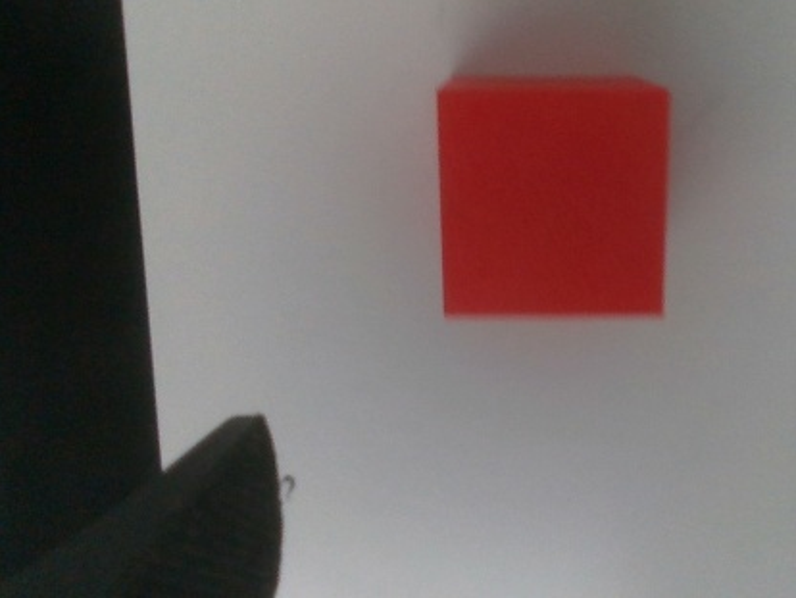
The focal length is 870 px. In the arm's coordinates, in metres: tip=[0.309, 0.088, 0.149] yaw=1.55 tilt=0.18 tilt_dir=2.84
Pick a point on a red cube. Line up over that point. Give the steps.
Red cube: pixel (554, 200)
Where the gripper would land: (515, 284)
Gap right in the image ≈ 0.006 m
Gap up in the image ≈ 0.030 m
Image right, in the arm's axes = (cos(yaw), sin(yaw)) = (cos(1.55), sin(1.55)) = (0.021, 1.000)
Image up, in the arm's axes = (-sin(yaw), cos(yaw)) = (-1.000, 0.021)
Move = gap right × image right + gap up × image up = 0.006 × (0.021, 1.000) + 0.030 × (-1.000, 0.021) = (-0.030, 0.007) m
Goal = tip + move = (0.309, 0.088) + (-0.030, 0.007) = (0.279, 0.095) m
Length of the move = √((-0.030)² + 0.007²) = 0.031 m
Lined up before the move (within 0.02 m)? 0.031 ≥ 0.02, so no
